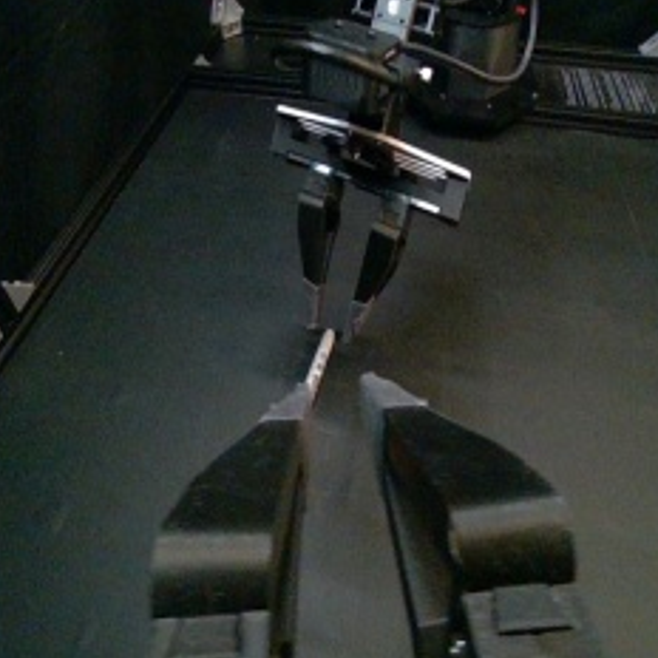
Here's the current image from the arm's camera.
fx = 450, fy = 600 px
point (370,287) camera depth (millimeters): 342
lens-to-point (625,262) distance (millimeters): 468
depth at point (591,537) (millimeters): 320
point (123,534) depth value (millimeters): 325
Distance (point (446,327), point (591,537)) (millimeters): 173
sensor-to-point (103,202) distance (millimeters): 521
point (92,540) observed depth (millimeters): 322
